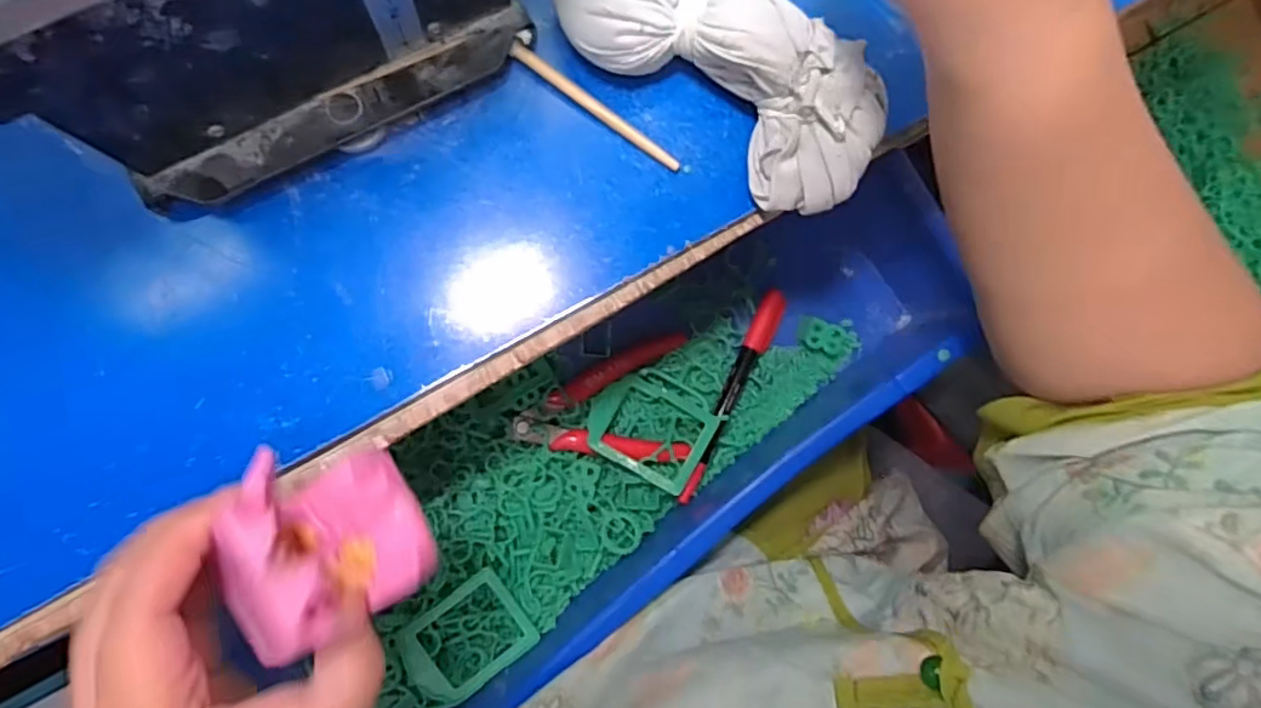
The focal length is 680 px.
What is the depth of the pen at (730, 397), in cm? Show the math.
Edge pixels: (779, 289), (684, 503)
Physical size parallel to the image plane ≈ 13.8 cm
Size in pixels = √((779 − 684)² + (503 − 289)²) = 234 px
Distance from the camera = focal length × physical size / size in pixels = 680 × 13.8 / 234 = 40.1 cm
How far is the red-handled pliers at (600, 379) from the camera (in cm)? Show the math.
Edge pixels: (527, 442), (686, 443)
Physical size parallel to the image plane ≈ 9.4 cm
Size in pixels = √((686 − 527)² + (443 − 442)²) = 159 px
Distance from the camera = focal length × physical size / size in pixels = 680 × 9.4 / 159 = 40.2 cm
